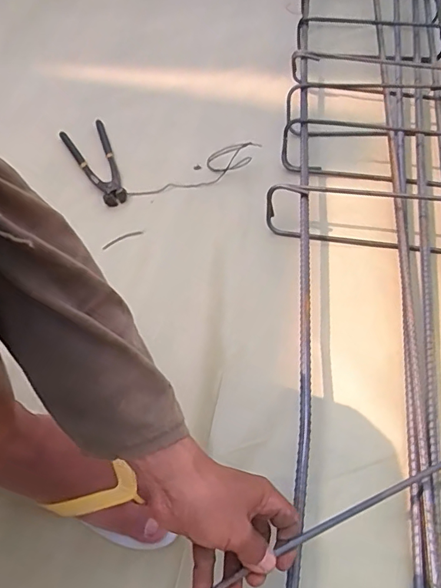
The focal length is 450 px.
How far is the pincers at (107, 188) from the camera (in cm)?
75.8
